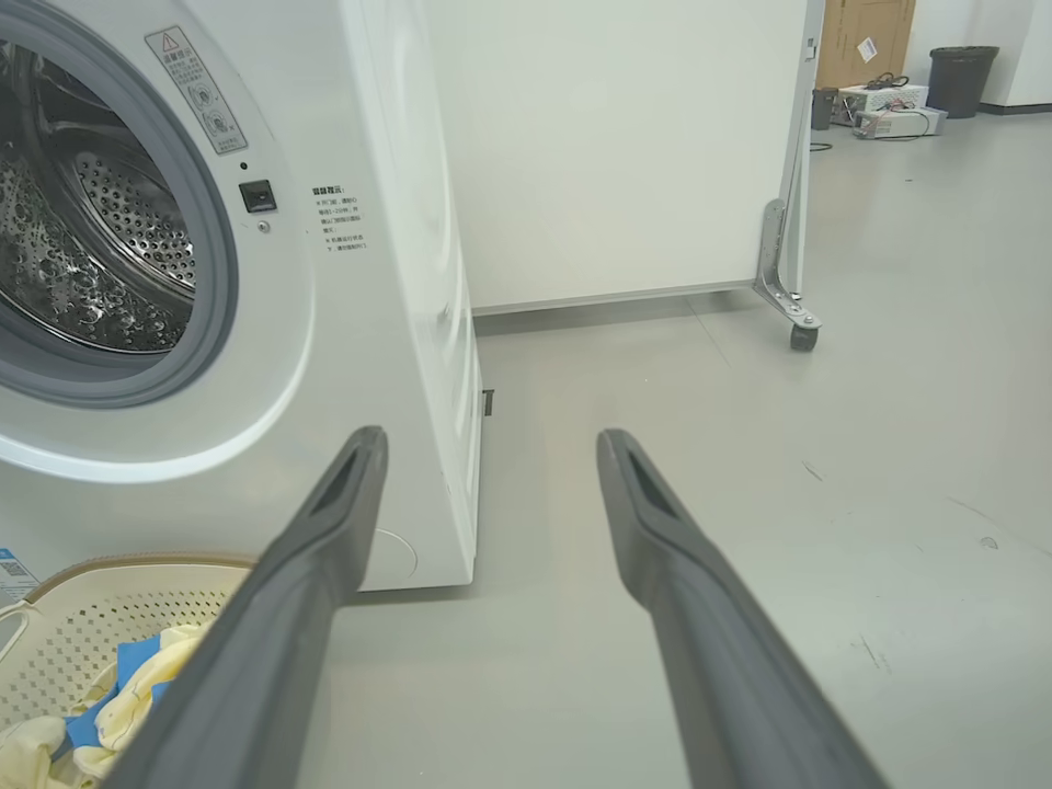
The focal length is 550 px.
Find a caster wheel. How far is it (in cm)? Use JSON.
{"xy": [804, 335], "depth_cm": 91.0}
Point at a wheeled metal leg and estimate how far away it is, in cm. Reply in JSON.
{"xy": [770, 288], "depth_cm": 101.0}
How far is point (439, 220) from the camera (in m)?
0.584
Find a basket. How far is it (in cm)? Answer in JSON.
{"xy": [117, 598], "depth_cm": 54.7}
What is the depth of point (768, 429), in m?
0.771
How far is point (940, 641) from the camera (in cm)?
49.0
